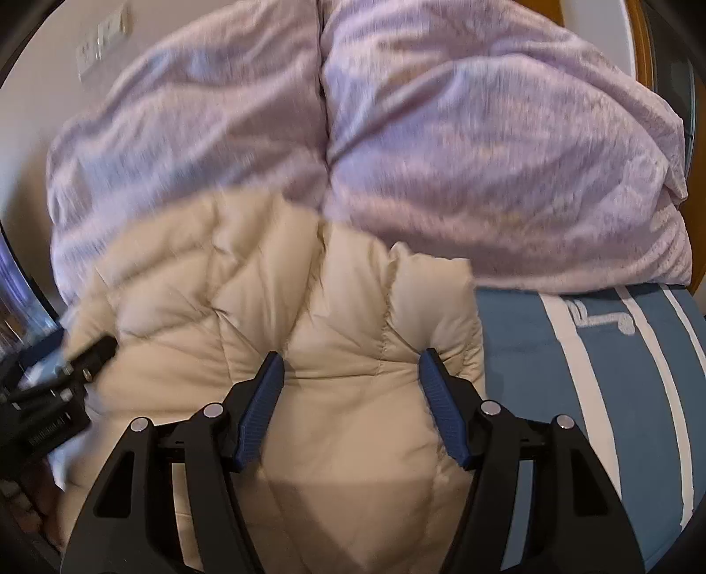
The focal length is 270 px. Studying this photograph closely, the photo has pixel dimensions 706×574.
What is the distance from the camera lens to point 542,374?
16.9 cm

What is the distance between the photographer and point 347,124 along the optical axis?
8.78 inches

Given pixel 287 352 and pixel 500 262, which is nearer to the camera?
pixel 287 352

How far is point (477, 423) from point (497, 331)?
16.5cm

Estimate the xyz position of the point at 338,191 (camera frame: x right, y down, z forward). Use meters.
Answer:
(-0.014, -0.095, 0.260)

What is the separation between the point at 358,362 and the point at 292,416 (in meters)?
0.035

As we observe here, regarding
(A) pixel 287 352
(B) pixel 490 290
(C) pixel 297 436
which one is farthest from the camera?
(B) pixel 490 290

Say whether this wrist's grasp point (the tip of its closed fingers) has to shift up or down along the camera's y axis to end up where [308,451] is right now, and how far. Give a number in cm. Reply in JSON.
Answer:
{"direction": "down", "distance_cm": 2.4}

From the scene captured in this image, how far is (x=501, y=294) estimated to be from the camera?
239mm

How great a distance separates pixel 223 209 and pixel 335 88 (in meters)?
0.174

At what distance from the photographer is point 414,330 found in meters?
0.107

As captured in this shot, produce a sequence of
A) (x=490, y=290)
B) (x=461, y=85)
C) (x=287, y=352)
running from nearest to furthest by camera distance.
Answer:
(x=287, y=352) < (x=461, y=85) < (x=490, y=290)

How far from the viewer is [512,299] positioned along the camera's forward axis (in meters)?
0.232

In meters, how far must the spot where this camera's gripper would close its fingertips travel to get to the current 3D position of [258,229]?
0.082

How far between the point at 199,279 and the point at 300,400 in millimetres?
74

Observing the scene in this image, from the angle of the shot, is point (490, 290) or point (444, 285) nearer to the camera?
point (444, 285)

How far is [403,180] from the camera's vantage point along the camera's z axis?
8.77 inches

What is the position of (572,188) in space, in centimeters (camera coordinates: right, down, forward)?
(19.5, -8.7, 17.0)

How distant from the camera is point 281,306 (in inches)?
4.53

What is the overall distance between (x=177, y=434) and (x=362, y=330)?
0.263 ft

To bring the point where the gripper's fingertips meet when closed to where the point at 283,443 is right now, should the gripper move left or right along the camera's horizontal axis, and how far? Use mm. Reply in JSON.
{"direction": "left", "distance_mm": 27}

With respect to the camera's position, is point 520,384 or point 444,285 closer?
point 444,285

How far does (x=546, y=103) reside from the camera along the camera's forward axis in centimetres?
14.0

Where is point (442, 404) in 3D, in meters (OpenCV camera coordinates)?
(0.031, 0.041, 0.084)

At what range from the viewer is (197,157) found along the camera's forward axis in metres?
0.218

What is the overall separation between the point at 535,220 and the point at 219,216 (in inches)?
9.72

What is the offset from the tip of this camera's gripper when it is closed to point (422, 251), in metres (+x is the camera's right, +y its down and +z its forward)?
(0.061, -0.068, 0.108)
